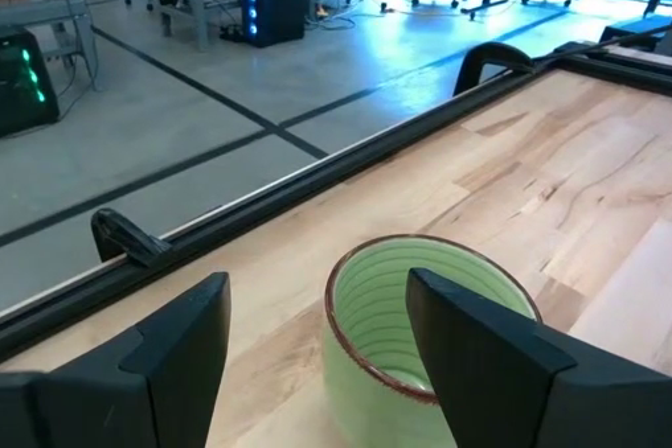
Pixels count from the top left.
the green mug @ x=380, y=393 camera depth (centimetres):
16.0
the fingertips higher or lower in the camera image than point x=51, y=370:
higher
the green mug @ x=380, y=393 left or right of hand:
right
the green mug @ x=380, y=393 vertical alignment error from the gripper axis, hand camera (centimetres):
6.3 down
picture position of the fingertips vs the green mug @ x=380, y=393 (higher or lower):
higher
